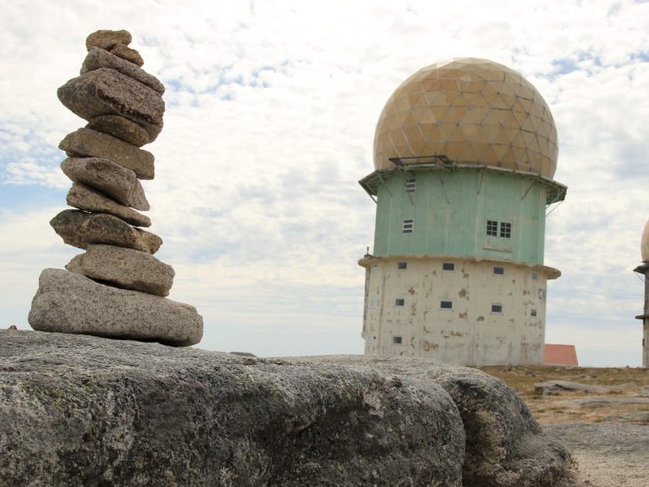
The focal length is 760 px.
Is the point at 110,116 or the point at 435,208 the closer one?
the point at 110,116

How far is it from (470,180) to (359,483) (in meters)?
27.6

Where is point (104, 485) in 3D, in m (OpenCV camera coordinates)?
(-1.32, 1.45, 4.63)

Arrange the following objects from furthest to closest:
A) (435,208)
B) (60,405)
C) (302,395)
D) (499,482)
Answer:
(435,208), (499,482), (302,395), (60,405)

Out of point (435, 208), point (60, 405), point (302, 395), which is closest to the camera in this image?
point (60, 405)

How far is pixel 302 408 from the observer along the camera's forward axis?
5949mm

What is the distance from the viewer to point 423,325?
32.6 m

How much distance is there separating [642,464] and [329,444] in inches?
260

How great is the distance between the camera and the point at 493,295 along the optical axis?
1278 inches

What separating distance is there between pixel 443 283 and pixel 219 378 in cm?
2767

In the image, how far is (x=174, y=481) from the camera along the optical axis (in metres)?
4.95

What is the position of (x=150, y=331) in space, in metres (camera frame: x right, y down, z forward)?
(-1.98, 1.00, 8.73)

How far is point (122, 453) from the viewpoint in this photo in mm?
4716

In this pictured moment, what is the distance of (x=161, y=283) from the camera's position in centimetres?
906

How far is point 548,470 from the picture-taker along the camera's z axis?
832 cm

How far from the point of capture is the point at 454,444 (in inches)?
294

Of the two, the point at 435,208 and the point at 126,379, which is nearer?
the point at 126,379

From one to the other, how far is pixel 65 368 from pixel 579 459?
28.9 feet

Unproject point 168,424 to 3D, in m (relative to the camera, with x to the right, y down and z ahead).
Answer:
(-1.02, 1.18, 5.02)

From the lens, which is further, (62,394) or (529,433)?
(529,433)

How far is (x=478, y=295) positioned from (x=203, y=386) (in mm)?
28031

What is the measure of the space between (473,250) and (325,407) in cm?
2705

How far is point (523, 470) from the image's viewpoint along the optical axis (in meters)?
7.98
